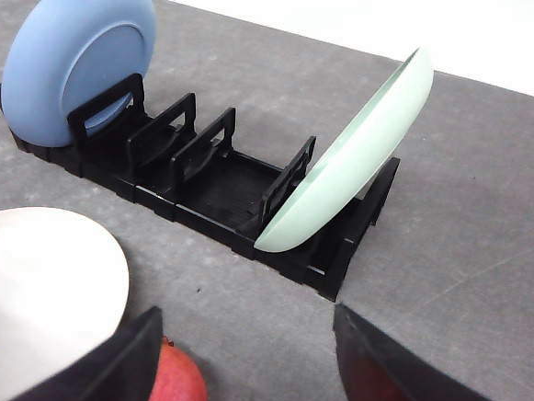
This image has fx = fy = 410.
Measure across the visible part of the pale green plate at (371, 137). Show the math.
True size ~ 16.1 cm
Edges: (274, 251), (431, 67)
Apparent size = sqrt((431 - 274)**2 + (251 - 67)**2) = 242 px
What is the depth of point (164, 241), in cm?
40.1
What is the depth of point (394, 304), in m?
0.36
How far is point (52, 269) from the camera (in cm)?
37.2
